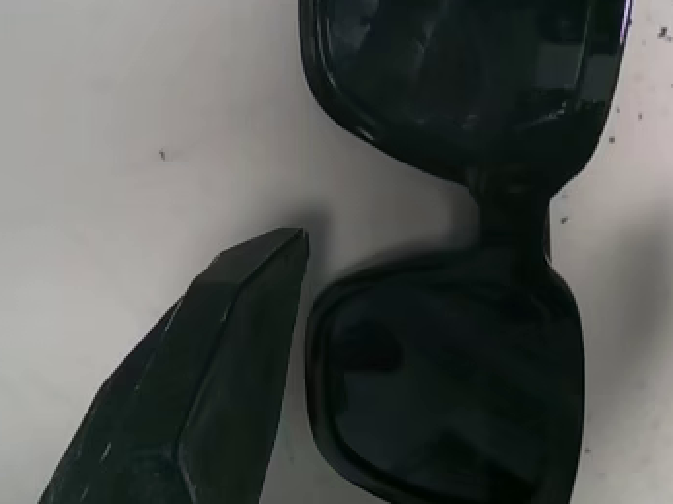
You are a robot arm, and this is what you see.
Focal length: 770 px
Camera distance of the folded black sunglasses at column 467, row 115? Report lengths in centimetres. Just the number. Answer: 11.9
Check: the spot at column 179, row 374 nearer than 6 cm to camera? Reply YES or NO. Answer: NO
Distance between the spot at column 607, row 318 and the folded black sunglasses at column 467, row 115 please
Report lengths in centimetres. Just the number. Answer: 6.3
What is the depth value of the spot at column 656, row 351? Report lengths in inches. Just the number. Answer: 6.4
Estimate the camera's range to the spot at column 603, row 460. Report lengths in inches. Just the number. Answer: 6.8
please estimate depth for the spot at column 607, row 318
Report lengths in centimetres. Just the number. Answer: 15.7
